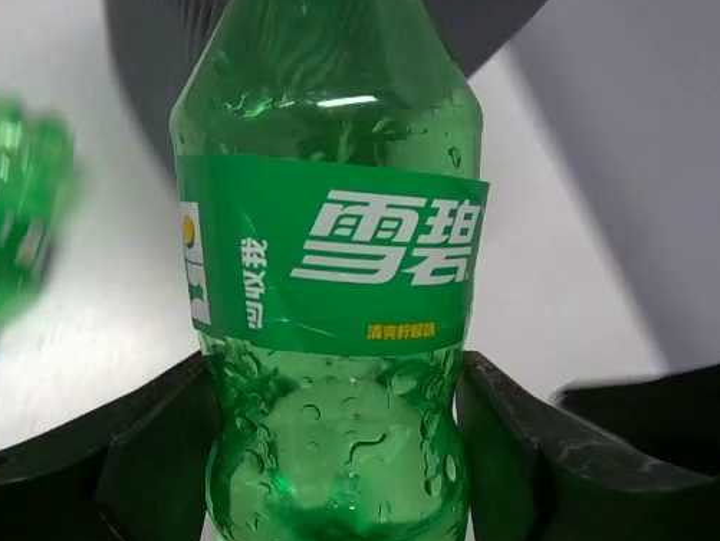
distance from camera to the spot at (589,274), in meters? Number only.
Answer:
0.554
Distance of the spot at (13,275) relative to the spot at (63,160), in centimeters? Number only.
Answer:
7.9
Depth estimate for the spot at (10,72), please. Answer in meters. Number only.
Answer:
0.401
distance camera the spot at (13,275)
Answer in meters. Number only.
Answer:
0.340
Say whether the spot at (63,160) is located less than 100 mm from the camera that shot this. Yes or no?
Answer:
no
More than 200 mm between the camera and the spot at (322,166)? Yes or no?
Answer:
no
